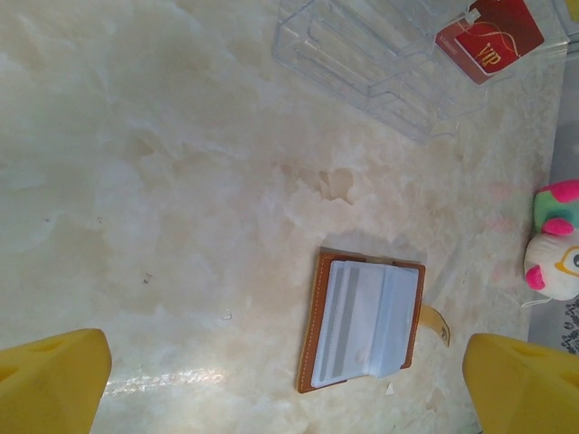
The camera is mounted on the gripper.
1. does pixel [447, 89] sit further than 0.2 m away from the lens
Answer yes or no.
Yes.
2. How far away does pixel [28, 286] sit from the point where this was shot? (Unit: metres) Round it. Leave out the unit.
0.15
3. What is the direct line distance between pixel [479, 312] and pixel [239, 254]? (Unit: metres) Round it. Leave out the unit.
0.41
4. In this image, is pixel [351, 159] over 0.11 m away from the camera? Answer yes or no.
Yes.
